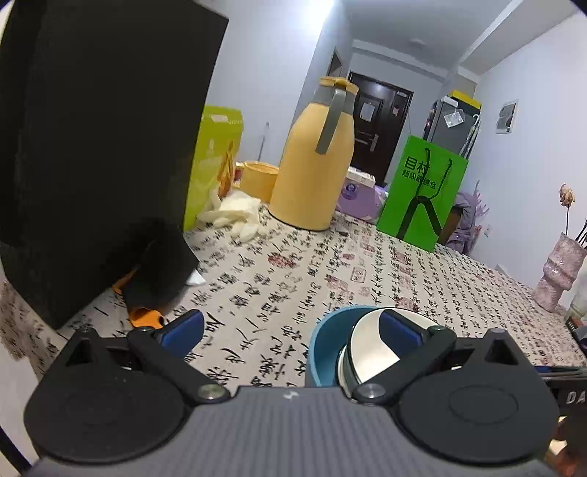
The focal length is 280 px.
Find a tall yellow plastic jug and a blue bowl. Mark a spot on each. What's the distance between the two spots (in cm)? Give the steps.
Tall yellow plastic jug: at (318, 149), depth: about 48.6 cm
Blue bowl: at (331, 335), depth: about 22.4 cm
Difference in the image plane: about 25.3 cm
Depth difference = 48.6 - 22.4 = 26.2 cm
Straight-line distance = sqrt(difference in the image plane^2 + depth difference^2) = sqrt(25.3^2 + 26.2^2) = 36.4 cm
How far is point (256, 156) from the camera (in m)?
2.95
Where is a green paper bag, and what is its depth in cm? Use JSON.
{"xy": [429, 174], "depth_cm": 63.5}
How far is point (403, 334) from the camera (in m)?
0.11
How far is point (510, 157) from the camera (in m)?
1.64
